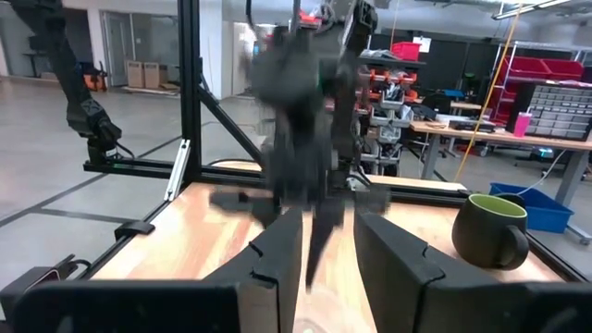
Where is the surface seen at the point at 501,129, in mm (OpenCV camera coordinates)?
(1602, -308, 2323)

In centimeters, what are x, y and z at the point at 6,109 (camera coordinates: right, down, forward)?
(-446.6, -90.0, 454.0)

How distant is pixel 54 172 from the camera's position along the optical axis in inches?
109.08

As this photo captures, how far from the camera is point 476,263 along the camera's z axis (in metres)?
0.495

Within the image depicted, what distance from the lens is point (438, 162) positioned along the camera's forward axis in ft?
11.924

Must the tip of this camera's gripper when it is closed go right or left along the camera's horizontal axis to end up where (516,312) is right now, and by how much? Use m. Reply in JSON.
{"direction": "right", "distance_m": 0.017}

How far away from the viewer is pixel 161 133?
12.492 feet

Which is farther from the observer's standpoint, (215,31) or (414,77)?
(215,31)

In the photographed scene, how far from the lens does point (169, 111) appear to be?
197.01 inches

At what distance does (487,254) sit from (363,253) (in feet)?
1.613

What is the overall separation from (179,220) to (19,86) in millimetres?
6682

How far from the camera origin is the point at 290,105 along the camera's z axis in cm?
25.5

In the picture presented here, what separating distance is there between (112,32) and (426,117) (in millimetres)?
5516

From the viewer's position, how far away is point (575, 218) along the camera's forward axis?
266.7 cm

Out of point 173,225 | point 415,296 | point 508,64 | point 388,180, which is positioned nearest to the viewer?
point 415,296

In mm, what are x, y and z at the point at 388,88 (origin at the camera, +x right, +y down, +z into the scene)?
(657, -575, 2141)

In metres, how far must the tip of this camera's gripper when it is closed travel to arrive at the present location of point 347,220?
0.527

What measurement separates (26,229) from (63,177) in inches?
36.35

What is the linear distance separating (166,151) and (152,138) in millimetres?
408

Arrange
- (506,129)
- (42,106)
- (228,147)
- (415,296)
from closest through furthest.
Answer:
1. (415,296)
2. (506,129)
3. (228,147)
4. (42,106)

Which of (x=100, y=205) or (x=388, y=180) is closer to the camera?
(x=388, y=180)

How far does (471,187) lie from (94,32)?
245.35 inches

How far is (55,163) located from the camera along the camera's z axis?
296.1cm

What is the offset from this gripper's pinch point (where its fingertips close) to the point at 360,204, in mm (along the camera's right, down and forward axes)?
(48, 16, 170)

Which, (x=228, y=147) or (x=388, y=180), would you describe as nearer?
(x=388, y=180)

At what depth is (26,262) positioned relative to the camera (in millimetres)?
1622

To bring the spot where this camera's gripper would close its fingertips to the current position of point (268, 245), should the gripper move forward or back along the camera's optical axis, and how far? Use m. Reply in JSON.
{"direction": "back", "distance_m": 0.035}
